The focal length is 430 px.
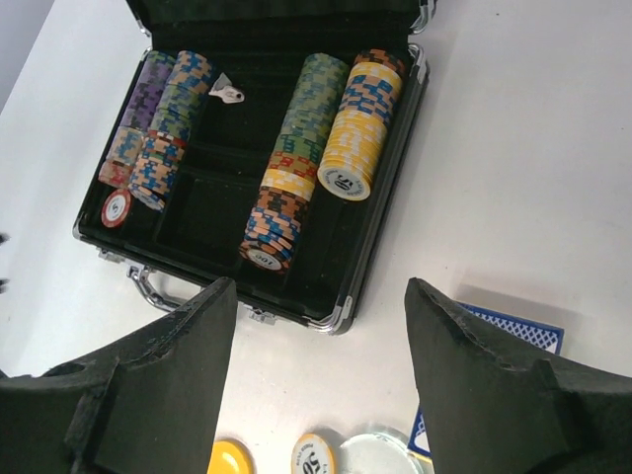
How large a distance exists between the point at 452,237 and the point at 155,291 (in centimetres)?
25.9

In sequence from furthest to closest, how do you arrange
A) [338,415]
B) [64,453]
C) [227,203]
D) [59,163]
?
[59,163]
[227,203]
[338,415]
[64,453]

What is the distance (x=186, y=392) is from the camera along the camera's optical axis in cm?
9.3

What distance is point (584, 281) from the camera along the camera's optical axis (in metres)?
0.241

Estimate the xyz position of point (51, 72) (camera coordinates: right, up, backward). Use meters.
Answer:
(-0.363, 0.226, -0.587)

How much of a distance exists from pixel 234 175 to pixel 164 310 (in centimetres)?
13.3

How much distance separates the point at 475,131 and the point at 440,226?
0.236ft

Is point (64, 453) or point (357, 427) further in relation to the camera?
point (357, 427)

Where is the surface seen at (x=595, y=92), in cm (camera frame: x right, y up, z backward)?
(17.8, 9.2, -26.5)

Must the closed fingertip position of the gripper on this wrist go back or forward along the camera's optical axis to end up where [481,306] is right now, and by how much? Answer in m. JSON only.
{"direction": "forward", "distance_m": 0.114}

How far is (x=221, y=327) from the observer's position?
125 millimetres

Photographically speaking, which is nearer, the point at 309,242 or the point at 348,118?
the point at 348,118

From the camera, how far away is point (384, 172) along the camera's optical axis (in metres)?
0.280

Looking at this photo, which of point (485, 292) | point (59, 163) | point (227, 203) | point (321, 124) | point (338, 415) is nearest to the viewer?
point (485, 292)

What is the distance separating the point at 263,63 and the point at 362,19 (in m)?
0.095

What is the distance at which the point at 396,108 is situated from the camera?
0.296 metres

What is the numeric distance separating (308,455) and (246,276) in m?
0.131

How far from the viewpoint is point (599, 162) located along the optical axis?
25.3cm

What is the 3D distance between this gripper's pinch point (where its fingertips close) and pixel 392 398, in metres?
0.160

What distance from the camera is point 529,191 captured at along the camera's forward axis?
0.268 m

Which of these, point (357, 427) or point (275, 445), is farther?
point (275, 445)

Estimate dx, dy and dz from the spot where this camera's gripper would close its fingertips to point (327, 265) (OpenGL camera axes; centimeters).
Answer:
(0.7, -0.3, -16.1)

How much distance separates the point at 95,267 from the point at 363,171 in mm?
314

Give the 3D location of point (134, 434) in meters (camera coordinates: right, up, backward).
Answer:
(-0.029, -0.032, -0.068)

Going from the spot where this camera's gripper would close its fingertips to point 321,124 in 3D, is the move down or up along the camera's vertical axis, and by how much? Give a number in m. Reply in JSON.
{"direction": "up", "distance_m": 0.098}

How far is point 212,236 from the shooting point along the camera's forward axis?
370 millimetres

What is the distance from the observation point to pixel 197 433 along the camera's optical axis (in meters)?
0.102
